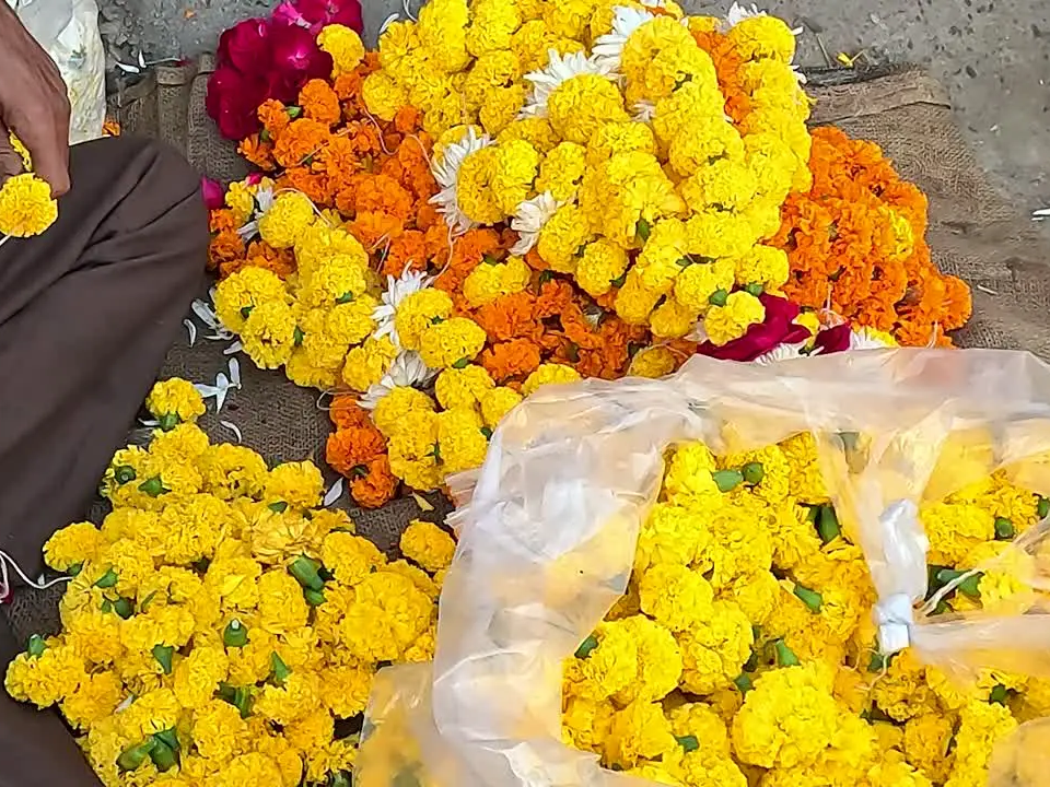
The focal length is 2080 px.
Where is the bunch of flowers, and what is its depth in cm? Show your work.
Pixel: (224, 615)
Endpoints: (10, 666), (442, 573)
Apparent span = sqrt((442 - 10)**2 + (666 - 573)**2) = 442 px
Real span ~ 29.6 cm
Depth = focal length * real span / apparent span = 2080 * 29.6 / 442 = 139.3 cm
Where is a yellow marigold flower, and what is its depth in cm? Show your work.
Pixel: (785, 718)
Endpoints: (741, 760), (821, 685)
Apparent span = sqrt((821 - 741)**2 + (760 - 685)**2) = 110 px
Real span ~ 6.7 cm
Depth = focal length * real span / apparent span = 2080 * 6.7 / 110 = 126.7 cm
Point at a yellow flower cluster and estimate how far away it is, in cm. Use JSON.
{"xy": [806, 626], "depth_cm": 133.8}
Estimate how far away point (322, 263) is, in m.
1.575
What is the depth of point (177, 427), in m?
1.542
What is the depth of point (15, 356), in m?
1.475
